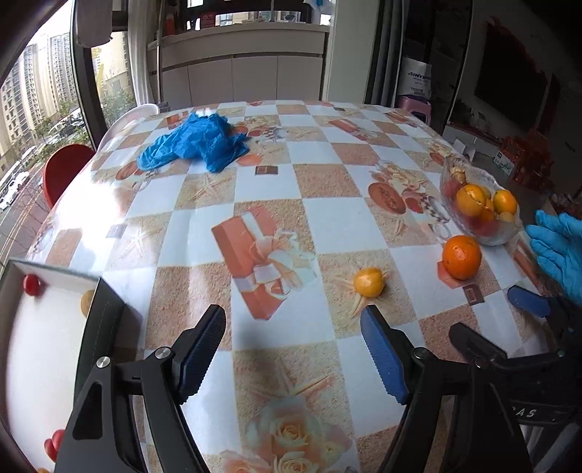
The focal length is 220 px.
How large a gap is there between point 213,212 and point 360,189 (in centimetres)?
15.1

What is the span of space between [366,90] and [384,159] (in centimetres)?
128.4

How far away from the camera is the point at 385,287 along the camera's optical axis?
0.15m

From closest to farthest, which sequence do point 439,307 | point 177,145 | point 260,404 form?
point 260,404 → point 439,307 → point 177,145

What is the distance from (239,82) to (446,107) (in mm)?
1877

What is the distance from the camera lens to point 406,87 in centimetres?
110.5

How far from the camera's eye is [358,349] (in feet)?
0.41

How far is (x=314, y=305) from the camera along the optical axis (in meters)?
0.14

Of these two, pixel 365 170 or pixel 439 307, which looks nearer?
pixel 439 307

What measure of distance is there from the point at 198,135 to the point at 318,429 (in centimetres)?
31.3

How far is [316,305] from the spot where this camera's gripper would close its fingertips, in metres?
0.02

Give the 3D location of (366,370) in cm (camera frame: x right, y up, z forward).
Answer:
(4.5, -7.4, 11.7)

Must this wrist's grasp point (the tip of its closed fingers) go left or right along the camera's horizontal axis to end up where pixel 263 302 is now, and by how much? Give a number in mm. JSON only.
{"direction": "left", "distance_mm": 20}

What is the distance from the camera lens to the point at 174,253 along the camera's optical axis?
16.3 centimetres

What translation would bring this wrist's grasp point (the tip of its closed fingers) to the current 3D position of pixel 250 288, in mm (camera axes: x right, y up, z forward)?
(-29, 8, 19)

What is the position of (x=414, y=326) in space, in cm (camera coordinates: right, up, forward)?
(8.5, -5.5, 13.5)

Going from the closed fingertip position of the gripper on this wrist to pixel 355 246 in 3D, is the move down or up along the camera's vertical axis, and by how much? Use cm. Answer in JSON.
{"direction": "up", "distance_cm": 3.6}

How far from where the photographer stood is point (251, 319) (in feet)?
0.44

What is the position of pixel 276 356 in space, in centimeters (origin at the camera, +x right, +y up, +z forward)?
(-1.0, -6.3, 12.2)

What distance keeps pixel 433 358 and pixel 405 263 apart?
4.48 inches

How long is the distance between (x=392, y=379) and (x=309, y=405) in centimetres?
6.0

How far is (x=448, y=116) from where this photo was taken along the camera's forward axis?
1.53 m

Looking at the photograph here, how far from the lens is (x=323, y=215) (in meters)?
0.20

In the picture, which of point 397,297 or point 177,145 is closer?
point 397,297

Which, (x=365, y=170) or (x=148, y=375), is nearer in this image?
(x=148, y=375)

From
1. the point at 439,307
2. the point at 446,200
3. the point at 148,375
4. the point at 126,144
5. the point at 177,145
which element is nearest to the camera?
the point at 148,375

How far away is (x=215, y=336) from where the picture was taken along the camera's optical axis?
0.325 feet
